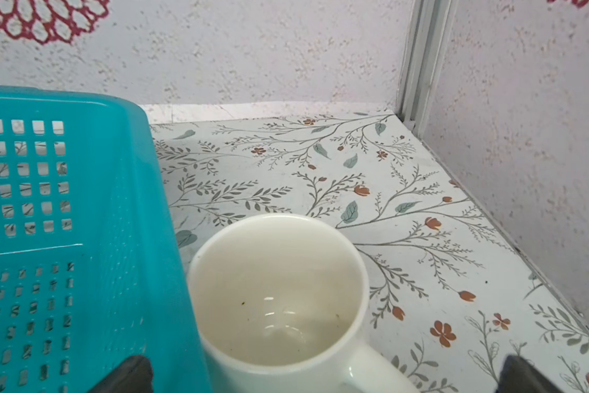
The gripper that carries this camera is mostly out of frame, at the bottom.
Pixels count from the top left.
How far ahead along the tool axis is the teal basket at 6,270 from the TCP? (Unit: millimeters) About 131 mm
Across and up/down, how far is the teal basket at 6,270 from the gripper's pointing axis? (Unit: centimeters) 22.0 cm left, 7.7 cm down
